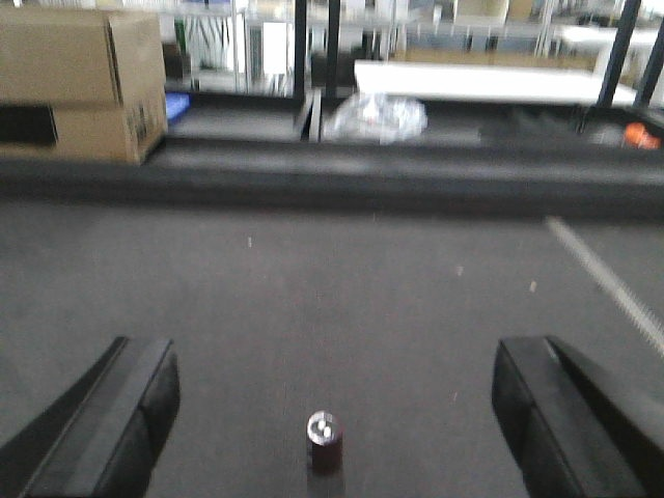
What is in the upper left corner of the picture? There are brown cardboard boxes in the upper left corner.
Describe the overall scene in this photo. A dark, flat work surface fills most of the view, with a small dark cylinder with a shiny top standing on it between two black gripper fingers. Behind it is a dark horizontal rail, and beyond that are cardboard boxes, a clear plastic bag and other clutter in a workshop-like space.
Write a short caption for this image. Robot gripper facing a small cylindrical part
Can you estimate how far the capacitor at (x=324, y=445) is from pixel (x=185, y=172) (cm)? Just the number. 54.4
The capacitor at (x=324, y=445) or pixel (x=185, y=172), farther from camera? pixel (x=185, y=172)
